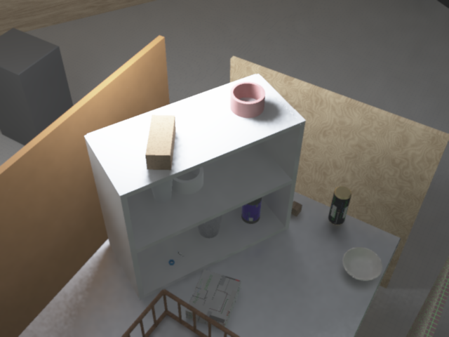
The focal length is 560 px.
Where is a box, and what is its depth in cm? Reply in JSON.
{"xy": [161, 142], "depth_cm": 130.8}
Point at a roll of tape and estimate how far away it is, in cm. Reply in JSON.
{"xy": [247, 93], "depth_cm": 149.1}
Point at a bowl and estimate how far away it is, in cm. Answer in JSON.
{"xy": [362, 263], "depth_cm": 168.0}
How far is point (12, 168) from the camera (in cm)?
138.0
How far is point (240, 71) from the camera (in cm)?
205.2
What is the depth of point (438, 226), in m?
2.65
